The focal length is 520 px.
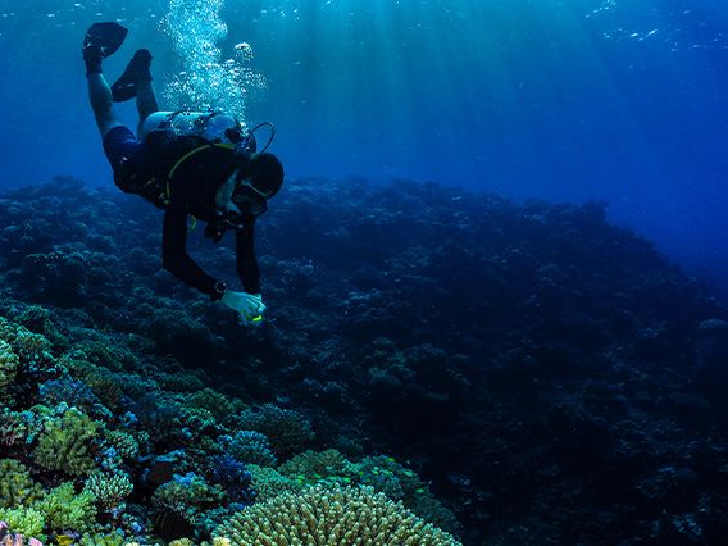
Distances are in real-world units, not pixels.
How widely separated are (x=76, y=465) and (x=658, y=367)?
55.0ft

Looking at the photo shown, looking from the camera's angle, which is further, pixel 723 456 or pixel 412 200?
pixel 412 200

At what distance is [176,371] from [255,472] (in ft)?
14.2

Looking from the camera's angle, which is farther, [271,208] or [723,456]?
[271,208]

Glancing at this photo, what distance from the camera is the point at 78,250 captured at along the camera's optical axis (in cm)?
1445

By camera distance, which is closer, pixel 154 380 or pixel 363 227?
pixel 154 380

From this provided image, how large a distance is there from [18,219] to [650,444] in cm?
1948

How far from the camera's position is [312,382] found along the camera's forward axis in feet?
36.6

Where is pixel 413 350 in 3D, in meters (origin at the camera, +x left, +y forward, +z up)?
(-1.25, 12.83, -1.94)

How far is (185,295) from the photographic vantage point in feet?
45.0

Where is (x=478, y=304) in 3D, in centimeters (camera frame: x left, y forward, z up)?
(-384, 1704, -104)

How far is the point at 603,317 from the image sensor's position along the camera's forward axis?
18130 mm

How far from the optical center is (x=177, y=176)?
4505 mm

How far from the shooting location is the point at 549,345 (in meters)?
15.4

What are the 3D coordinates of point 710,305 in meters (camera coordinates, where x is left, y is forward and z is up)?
(-13.76, 19.97, -1.29)

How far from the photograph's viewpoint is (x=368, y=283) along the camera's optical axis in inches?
684

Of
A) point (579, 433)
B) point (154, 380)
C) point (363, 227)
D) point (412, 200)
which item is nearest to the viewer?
point (154, 380)

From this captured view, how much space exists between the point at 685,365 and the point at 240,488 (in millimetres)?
16665

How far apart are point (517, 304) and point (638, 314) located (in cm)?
530

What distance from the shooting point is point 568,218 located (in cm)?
2468

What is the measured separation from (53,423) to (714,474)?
13525 millimetres

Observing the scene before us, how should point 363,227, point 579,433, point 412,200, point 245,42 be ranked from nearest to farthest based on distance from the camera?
1. point 579,433
2. point 363,227
3. point 412,200
4. point 245,42

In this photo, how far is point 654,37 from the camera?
4009 cm
